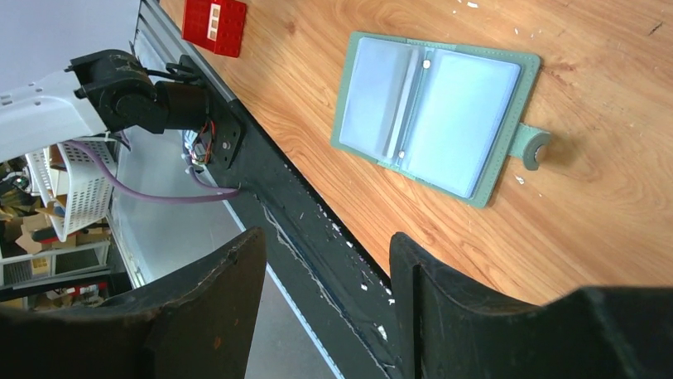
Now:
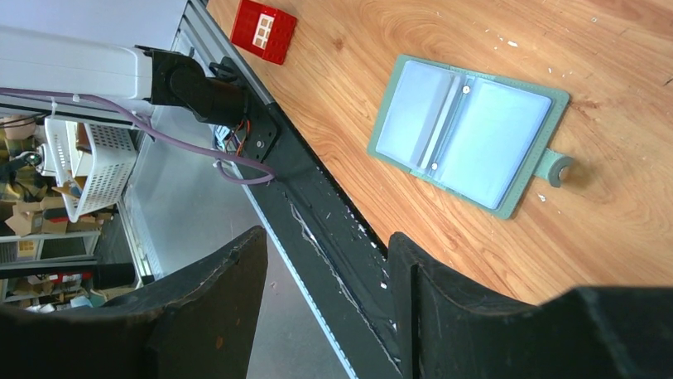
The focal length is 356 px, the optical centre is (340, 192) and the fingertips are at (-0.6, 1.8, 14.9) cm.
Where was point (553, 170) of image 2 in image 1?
[528, 151]
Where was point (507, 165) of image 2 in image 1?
[477, 147]
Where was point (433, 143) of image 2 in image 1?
[397, 128]
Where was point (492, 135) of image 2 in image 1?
[458, 114]
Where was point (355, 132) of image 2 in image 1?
[318, 123]
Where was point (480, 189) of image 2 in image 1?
[451, 176]
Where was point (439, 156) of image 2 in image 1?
[406, 142]
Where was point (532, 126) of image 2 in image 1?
[501, 99]
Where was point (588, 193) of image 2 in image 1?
[571, 171]
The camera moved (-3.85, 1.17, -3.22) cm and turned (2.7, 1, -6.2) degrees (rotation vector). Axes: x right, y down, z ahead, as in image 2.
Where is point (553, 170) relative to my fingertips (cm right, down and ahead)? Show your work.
Same point in image 1: (528, 151)
Lens distortion: small
Corrected for the turn = (528, 151) rotated by (-2.7, -1, 6.2) degrees = (522, 188)
Shift in x = 522 - 553 = -31 px
Pixels from centre = 522 - 340 = 182 px
Depth = (focal length * move right - pixels from centre * move ahead) / shift = (356 * (-3.85) - 182 * (-3.22)) / (-31) = (-1370.6 - (-586.04)) / (-31) = -784.56 / (-31) = 25.3 cm
Right of the camera = (x - centre x) * depth / focal length = (553 - 340) * 25.3 / 356 = 15.1 cm
Down from the camera = (y - centre y) * depth / focal length = (170 - 192) * 25.3 / 356 = -1.6 cm
From the fingertips = (right, down, depth) - fingertips = (15.1, -1.6, 25.3) - (-0.6, 1.8, 14.9) = (15.7, -3.4, 10.4) cm
Between the fingers? no
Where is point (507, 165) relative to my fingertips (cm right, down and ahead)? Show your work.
Same point in image 1: (477, 147)
Lens distortion: small
Corrected for the turn = (477, 147) rotated by (-2.7, -1, 6.2) degrees = (473, 179)
Shift in x = 473 - 507 = -34 px
Pixels from centre = 473 - 340 = 133 px
Depth = (focal length * move right - pixels from centre * move ahead) / shift = (356 * (-3.85) - 133 * (-3.22)) / (-34) = (-1370.6 - (-428.26)) / (-34) = -942.34 / (-34) = 27.7 cm
Right of the camera = (x - centre x) * depth / focal length = (507 - 340) * 27.7 / 356 = 13.0 cm
Down from the camera = (y - centre y) * depth / focal length = (165 - 192) * 27.7 / 356 = -2.1 cm
From the fingertips = (right, down, depth) - fingertips = (13.0, -2.1, 27.7) - (-0.6, 1.8, 14.9) = (13.6, -3.9, 12.8) cm
Between the fingers? no
